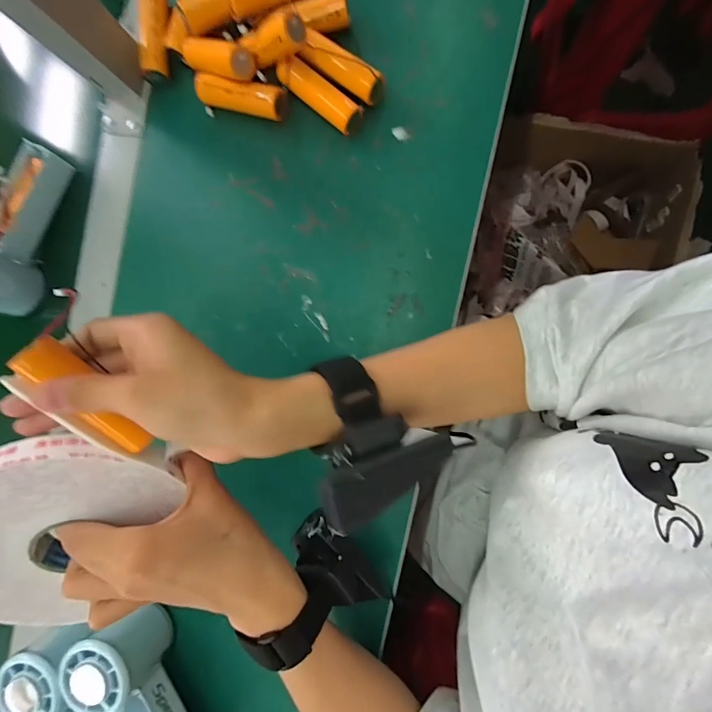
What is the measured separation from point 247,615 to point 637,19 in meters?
0.899

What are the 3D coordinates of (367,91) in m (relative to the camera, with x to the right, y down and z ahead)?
(0.009, -0.198, 0.283)

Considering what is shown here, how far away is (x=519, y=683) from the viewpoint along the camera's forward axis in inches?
7.02

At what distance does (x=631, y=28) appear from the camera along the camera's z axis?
58.0 cm

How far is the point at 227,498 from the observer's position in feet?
0.771

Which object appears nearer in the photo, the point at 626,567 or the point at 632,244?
the point at 626,567

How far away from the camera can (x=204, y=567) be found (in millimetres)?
216

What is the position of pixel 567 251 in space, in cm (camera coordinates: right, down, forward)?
(37.7, -18.7, 66.5)

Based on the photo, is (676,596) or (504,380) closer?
(676,596)

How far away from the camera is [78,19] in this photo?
10.76 inches

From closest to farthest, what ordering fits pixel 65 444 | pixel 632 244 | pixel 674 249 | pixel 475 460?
pixel 65 444
pixel 475 460
pixel 674 249
pixel 632 244

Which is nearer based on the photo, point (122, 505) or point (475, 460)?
point (122, 505)

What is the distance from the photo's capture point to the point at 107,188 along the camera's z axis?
1.152ft

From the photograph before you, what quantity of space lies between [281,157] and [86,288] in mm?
212

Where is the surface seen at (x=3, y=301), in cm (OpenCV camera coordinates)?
(-30.8, -4.8, 33.7)

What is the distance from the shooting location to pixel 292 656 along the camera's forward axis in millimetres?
224

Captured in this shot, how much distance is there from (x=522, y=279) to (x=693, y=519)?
0.627 m

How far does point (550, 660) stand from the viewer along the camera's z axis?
0.589 feet

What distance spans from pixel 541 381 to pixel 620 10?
690mm

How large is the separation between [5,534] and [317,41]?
0.380 meters

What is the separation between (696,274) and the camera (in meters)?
0.191

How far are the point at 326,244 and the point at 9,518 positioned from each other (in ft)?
0.853

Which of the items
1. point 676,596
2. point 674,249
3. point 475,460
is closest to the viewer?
point 676,596
